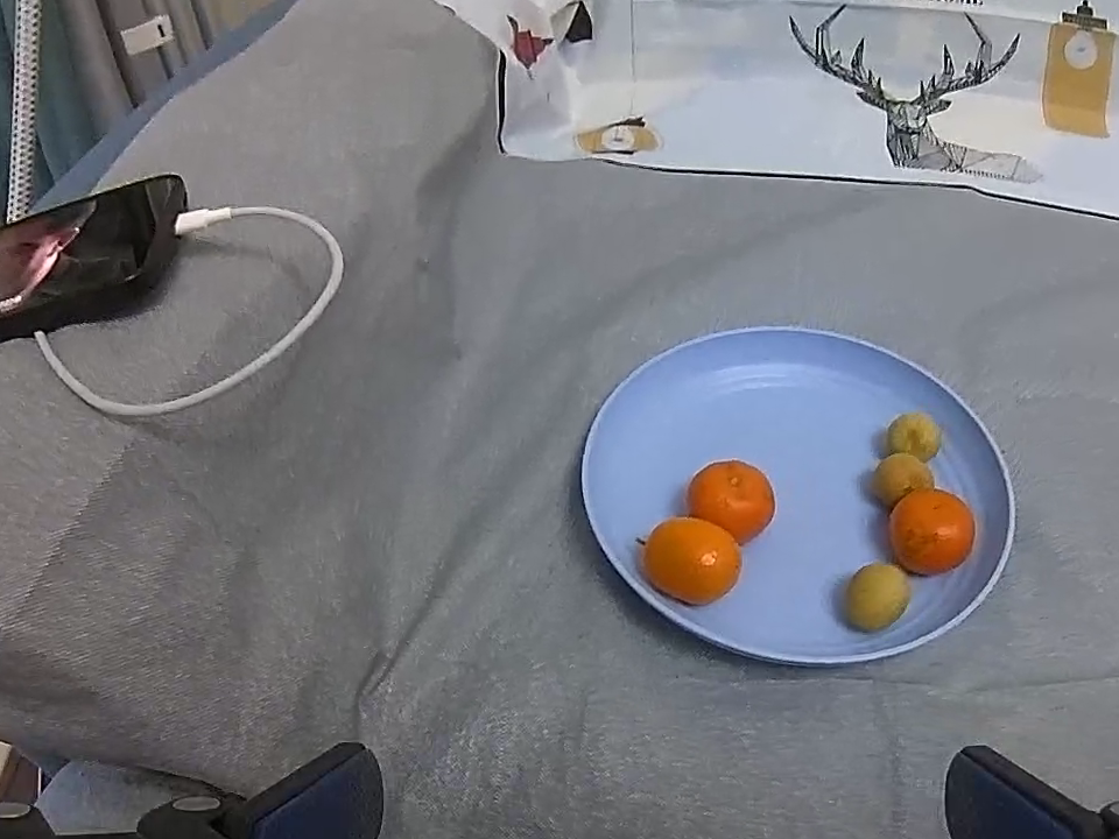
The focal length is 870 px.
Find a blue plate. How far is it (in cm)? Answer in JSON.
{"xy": [801, 403], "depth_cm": 43.3}
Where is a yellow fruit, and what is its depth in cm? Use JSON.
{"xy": [879, 587], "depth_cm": 35.3}
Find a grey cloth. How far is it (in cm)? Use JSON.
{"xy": [354, 545], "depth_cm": 35.5}
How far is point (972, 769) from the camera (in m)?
0.130
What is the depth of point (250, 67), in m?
0.370
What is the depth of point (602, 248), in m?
0.521
